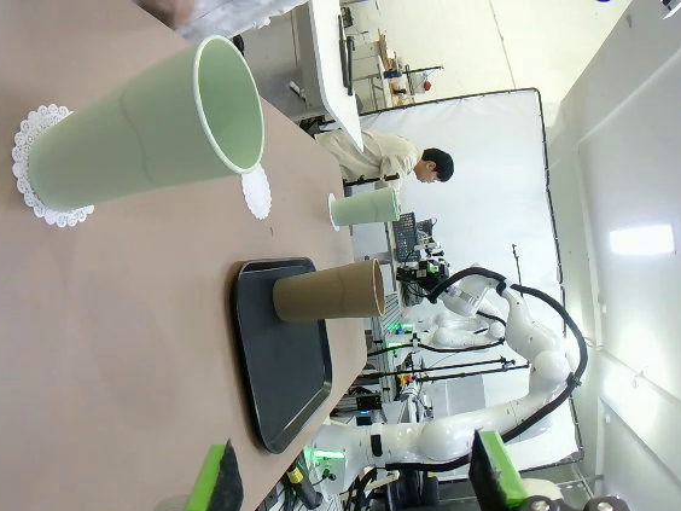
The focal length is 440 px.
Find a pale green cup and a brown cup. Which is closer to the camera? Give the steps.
Pale green cup: at (184, 123), depth ≈ 19.8 cm
Brown cup: at (348, 290), depth ≈ 60.2 cm
Comparison: 19.8 < 60.2
Answer: pale green cup
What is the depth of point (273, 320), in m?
0.635
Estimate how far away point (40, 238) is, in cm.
24.5
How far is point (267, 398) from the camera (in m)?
0.578
